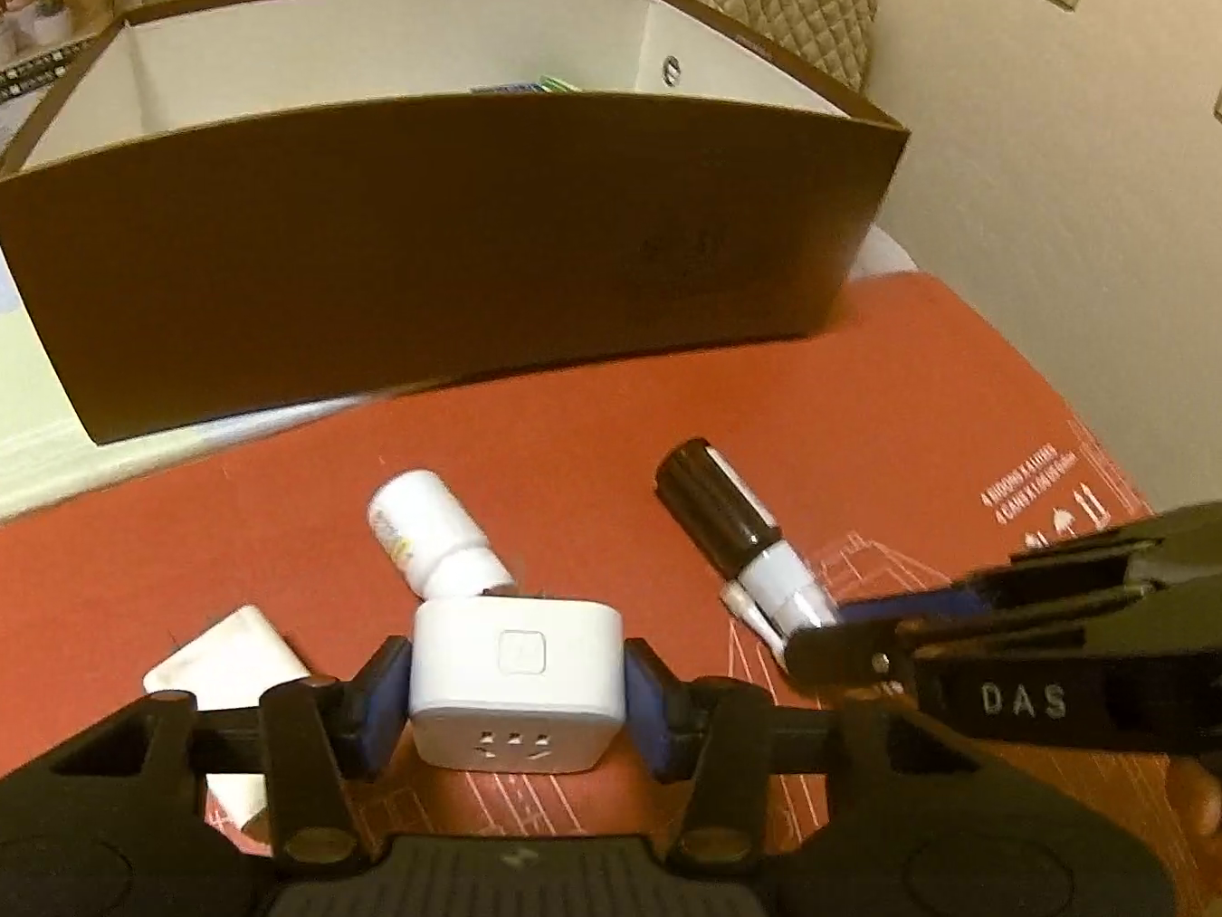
**If this scene were split into depth-ordered layers for compositing, would the layer for the white cube socket adapter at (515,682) sit above the layer for the small white bottle at (444,556)?**
yes

**Under the rule 'ignore the white cube socket adapter unless it is the farther of it and the small white bottle at (444,556) from the lens', is the white cube socket adapter ignored?**
yes

